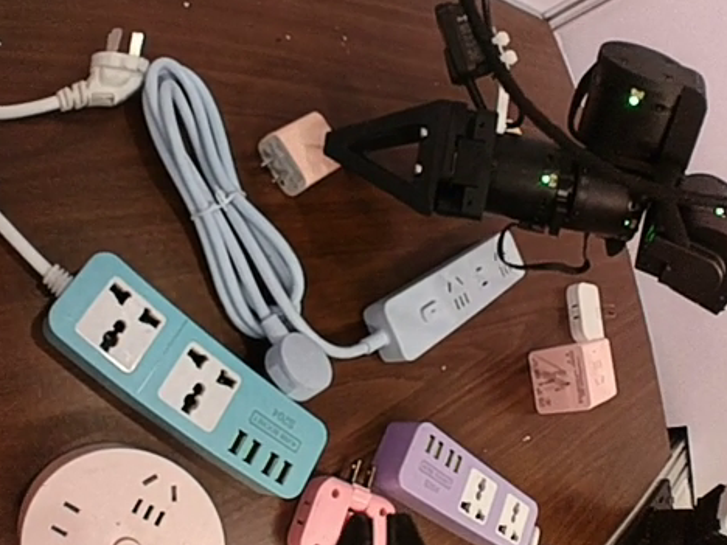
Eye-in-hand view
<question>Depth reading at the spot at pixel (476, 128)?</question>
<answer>The camera is 28.2 cm from the spot at pixel (476, 128).</answer>
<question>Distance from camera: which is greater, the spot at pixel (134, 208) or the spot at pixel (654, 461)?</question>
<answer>I think the spot at pixel (654, 461).</answer>
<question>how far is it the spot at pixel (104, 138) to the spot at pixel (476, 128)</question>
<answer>21.3 cm</answer>
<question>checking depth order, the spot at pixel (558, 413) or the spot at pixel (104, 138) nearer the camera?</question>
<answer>The spot at pixel (104, 138) is nearer.</answer>
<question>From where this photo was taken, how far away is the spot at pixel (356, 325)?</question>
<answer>I'd estimate 35.4 cm.</answer>
